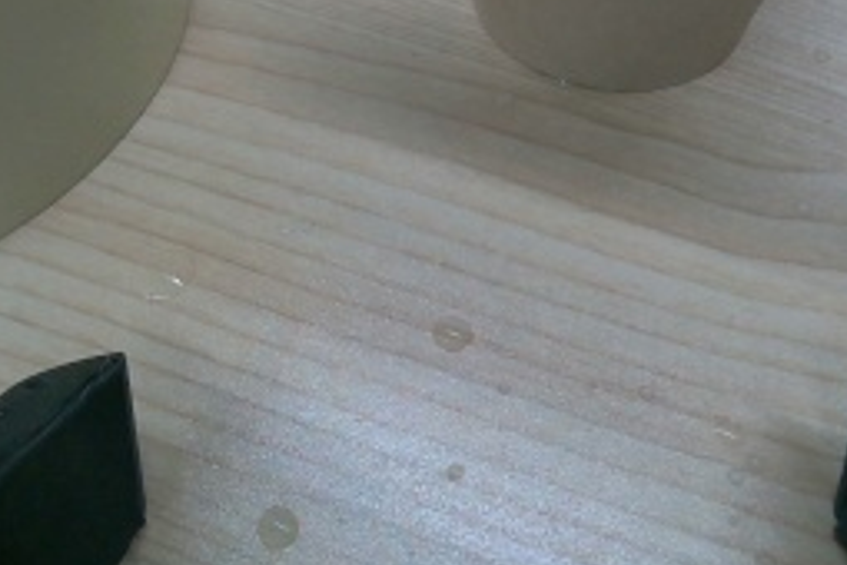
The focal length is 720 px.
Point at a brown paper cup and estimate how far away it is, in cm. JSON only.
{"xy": [619, 8], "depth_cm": 11.4}
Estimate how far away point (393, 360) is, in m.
0.107
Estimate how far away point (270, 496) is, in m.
0.099
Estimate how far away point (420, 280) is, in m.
0.113
